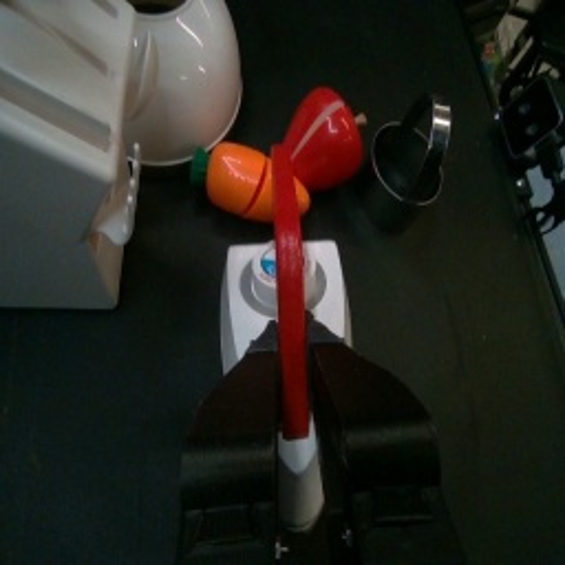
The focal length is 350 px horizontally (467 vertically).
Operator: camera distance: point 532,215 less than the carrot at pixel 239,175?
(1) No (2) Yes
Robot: (1) No
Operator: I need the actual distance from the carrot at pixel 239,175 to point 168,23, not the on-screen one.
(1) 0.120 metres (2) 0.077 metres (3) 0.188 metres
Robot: (2) 0.077 metres
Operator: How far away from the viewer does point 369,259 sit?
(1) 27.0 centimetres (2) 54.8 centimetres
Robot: (1) 27.0 centimetres
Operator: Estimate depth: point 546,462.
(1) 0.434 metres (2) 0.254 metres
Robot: (2) 0.254 metres
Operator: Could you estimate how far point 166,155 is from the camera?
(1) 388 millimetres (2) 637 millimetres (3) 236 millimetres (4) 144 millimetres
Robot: (3) 236 millimetres
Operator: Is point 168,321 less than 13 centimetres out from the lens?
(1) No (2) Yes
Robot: (1) No
